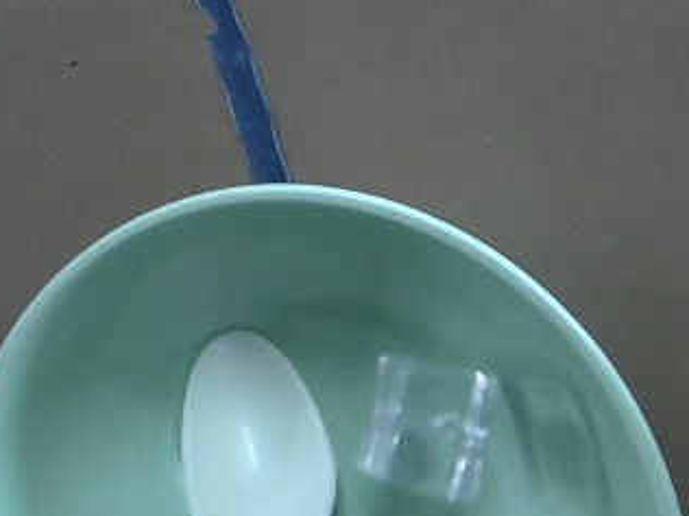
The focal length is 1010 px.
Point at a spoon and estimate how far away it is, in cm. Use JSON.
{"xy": [256, 464], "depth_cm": 22.6}
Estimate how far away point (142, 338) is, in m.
0.220
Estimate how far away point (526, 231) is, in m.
0.227
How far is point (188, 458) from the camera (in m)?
0.229
